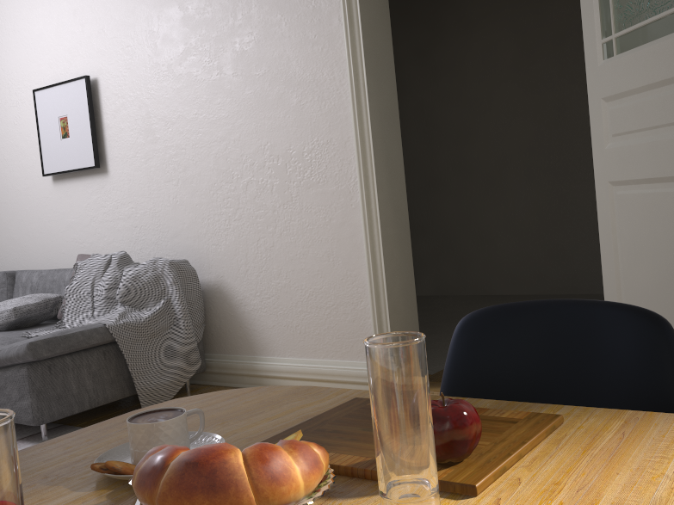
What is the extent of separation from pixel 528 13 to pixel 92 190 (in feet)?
13.0

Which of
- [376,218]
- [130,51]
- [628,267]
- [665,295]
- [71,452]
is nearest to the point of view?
[71,452]

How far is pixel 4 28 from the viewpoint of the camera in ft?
17.5

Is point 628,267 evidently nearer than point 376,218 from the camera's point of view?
Yes

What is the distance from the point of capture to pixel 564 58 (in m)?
6.40

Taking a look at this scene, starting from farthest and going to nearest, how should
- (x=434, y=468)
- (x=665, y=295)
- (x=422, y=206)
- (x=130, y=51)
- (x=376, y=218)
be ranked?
(x=422, y=206) → (x=130, y=51) → (x=376, y=218) → (x=665, y=295) → (x=434, y=468)

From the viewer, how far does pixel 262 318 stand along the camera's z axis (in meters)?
4.20

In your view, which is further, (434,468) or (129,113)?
(129,113)

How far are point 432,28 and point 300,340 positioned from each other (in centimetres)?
414

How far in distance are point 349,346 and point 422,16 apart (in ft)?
14.2

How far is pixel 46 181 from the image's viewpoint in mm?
5247

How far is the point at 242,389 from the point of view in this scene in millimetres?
1070

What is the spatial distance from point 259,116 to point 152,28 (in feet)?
3.19

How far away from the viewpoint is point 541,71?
6.53m

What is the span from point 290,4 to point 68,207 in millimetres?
2224

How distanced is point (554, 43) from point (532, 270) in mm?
1990

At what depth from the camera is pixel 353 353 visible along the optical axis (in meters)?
3.85

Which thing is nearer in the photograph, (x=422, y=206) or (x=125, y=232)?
(x=125, y=232)

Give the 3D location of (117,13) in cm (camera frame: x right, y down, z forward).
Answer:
(-132, -144, 463)

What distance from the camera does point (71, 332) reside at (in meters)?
3.68

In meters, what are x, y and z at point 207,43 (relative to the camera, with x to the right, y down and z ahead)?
(-0.72, -1.15, 4.22)

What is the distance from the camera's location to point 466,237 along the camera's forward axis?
7.15 m

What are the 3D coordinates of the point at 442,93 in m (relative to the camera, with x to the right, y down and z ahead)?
(0.99, -1.50, 7.12)
